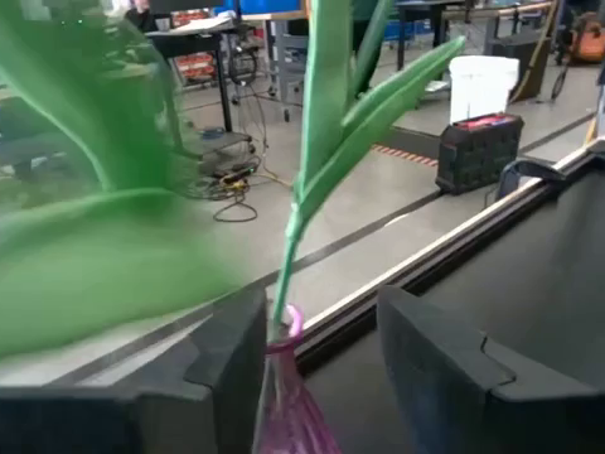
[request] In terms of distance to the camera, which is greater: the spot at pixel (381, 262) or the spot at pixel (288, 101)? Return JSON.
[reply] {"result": "spot at pixel (288, 101)"}
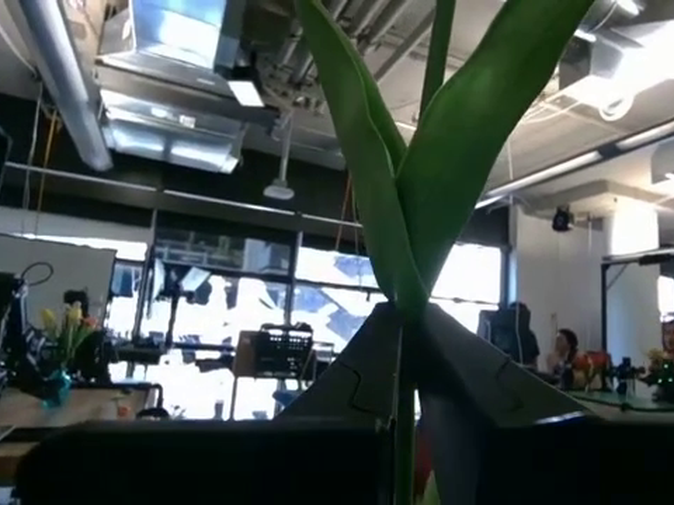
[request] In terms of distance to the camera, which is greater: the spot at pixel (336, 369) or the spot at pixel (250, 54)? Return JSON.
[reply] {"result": "spot at pixel (250, 54)"}
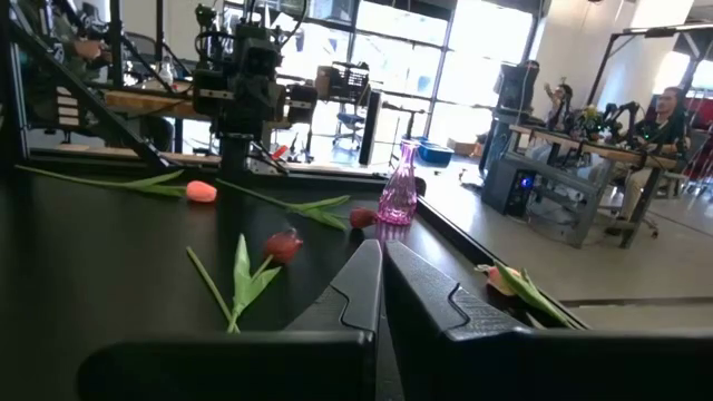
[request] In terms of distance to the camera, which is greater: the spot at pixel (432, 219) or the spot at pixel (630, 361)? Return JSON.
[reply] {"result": "spot at pixel (432, 219)"}
